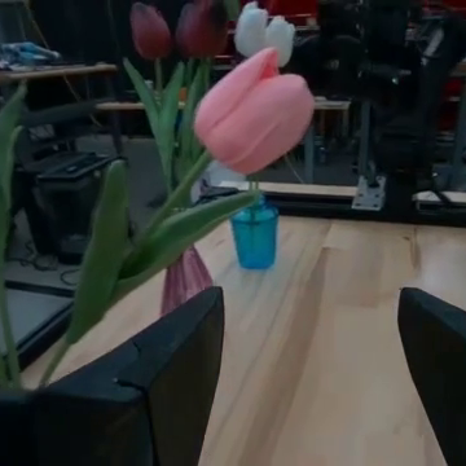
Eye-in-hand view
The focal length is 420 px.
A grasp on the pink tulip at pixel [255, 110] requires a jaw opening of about 4.3 centimetres.
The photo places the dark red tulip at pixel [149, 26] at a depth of 36.2 centimetres.
